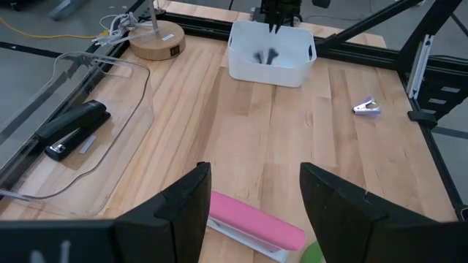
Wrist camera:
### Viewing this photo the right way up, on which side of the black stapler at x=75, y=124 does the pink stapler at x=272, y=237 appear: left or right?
right

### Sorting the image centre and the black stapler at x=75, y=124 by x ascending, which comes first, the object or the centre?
the object

